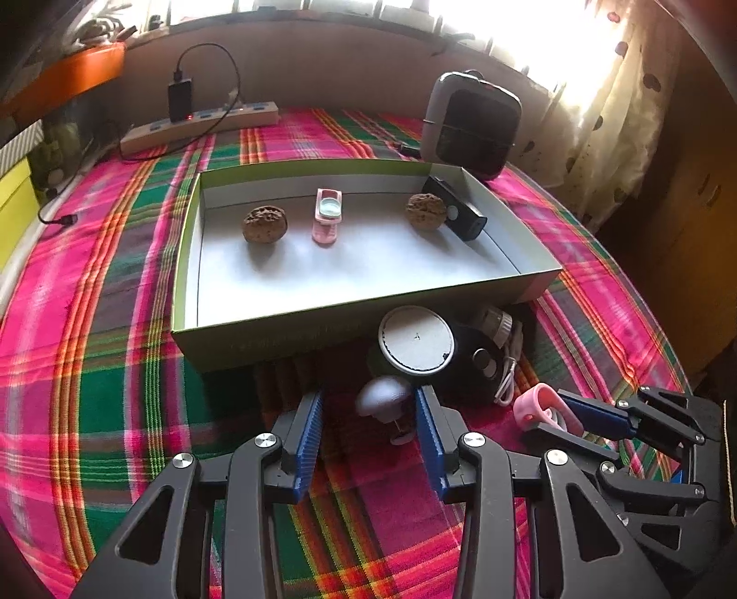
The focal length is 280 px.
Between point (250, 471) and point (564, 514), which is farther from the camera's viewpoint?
point (250, 471)

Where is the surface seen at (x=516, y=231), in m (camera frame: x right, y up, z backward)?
(0.124, 0.068, -0.208)

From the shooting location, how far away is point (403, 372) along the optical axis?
0.362 ft

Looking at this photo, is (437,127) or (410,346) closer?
(410,346)

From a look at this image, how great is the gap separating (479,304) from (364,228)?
0.103 m

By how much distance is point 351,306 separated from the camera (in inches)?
4.58

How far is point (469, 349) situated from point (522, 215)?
25.8 cm

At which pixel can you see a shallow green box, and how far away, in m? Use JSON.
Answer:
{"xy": [321, 331], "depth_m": 0.124}

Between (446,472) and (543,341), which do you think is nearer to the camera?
(446,472)

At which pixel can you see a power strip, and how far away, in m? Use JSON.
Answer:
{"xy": [201, 126], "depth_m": 0.292}

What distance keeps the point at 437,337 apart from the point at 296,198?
167 mm

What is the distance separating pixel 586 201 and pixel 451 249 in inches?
30.58

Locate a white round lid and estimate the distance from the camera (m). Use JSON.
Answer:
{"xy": [416, 338], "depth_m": 0.120}

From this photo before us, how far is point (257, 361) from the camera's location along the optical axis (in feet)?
0.416

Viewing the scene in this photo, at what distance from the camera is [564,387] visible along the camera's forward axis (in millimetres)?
156

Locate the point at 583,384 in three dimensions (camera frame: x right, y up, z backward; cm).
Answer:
(15.9, -5.3, -16.0)

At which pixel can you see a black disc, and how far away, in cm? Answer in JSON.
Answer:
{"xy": [479, 368], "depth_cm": 12.5}

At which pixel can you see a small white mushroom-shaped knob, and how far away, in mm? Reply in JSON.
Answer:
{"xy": [381, 398], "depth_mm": 109}

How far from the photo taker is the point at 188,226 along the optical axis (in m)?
0.133

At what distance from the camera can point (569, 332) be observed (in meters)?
0.190

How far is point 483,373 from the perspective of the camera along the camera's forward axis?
0.133 m

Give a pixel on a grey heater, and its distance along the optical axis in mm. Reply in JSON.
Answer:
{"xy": [470, 125], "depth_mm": 261}

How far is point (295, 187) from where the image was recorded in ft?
0.686
